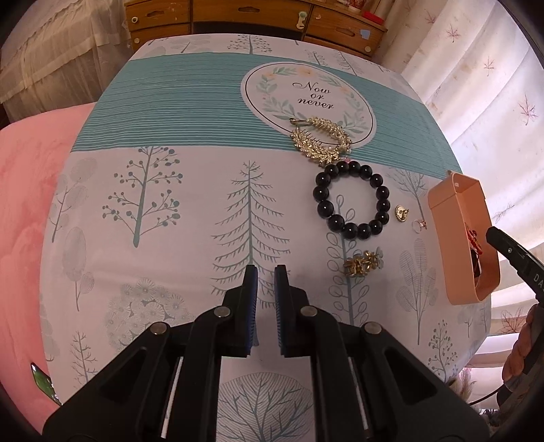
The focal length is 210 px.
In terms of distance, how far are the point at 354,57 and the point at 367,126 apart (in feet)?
0.958

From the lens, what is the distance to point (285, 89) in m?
0.259

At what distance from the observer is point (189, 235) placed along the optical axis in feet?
0.544

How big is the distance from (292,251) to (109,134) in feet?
0.833

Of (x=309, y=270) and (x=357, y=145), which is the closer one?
(x=309, y=270)

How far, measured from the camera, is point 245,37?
32.6cm

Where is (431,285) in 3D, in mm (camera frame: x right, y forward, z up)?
(197, 181, -85)

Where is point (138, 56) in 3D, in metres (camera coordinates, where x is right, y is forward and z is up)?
(-0.255, 0.266, 0.312)

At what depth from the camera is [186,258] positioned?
15.8 centimetres

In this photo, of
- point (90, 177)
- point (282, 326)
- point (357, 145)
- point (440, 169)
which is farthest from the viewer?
point (440, 169)

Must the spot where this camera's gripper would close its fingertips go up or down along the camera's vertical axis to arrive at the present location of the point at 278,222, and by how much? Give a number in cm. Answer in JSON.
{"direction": "up", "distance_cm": 2.8}

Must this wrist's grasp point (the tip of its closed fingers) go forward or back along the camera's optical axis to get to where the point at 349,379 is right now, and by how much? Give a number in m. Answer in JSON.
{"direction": "back", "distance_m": 0.090}

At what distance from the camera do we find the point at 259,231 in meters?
0.177

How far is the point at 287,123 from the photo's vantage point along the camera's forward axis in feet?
0.756

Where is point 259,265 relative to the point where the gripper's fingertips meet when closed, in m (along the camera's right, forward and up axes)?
(-0.005, 0.036, -0.007)

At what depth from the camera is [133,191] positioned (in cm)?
17.1

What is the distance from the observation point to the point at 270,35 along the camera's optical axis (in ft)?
2.197

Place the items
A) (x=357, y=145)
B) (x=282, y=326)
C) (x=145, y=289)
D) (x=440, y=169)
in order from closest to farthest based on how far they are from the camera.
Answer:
(x=282, y=326) → (x=145, y=289) → (x=357, y=145) → (x=440, y=169)

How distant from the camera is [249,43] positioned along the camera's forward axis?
1.036 feet

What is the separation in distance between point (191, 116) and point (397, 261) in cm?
28.1

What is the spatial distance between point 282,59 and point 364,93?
0.526 ft

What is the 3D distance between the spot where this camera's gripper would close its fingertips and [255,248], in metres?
0.041

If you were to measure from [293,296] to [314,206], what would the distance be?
0.388ft

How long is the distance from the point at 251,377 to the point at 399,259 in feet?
0.601

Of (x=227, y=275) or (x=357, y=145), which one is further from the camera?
(x=357, y=145)

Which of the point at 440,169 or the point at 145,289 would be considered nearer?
the point at 145,289

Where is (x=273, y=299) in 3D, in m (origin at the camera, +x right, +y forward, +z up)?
(0.005, 0.157, -0.068)
